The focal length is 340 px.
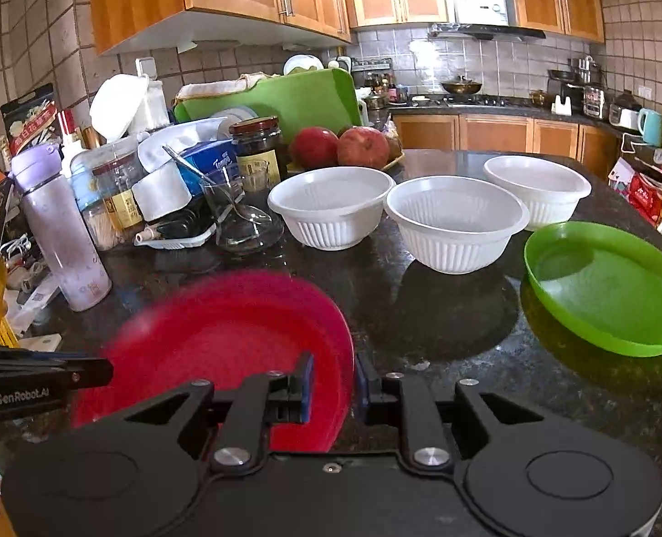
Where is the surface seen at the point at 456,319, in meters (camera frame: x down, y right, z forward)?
(0.037, 0.092, 0.237)

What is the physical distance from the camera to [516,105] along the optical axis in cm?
217.5

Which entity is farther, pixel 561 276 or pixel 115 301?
pixel 115 301

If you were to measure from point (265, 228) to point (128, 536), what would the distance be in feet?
1.177

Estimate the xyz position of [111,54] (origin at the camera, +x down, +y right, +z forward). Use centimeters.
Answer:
(-62.8, -63.5, 68.5)

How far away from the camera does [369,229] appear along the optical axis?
324 mm

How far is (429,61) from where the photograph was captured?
2.502m

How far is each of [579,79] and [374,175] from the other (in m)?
3.036

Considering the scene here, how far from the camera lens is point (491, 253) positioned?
247 millimetres

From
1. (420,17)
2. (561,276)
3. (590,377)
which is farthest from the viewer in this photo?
(420,17)

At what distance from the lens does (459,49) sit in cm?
235.8

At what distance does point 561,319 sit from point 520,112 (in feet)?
8.280

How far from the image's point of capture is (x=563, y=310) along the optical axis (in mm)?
195

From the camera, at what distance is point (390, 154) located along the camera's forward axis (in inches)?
21.58

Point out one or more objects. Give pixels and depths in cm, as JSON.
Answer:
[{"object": "dark speckled stone tabletop", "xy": [440, 323], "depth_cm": 23.6}, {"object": "stove", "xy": [462, 98], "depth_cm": 234.4}, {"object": "green cutting board", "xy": [289, 98], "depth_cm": 62.3}, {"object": "green plate", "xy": [608, 287], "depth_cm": 22.6}]

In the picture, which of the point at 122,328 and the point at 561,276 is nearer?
the point at 561,276

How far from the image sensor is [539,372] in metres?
0.182

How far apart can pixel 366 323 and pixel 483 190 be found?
7.03 inches
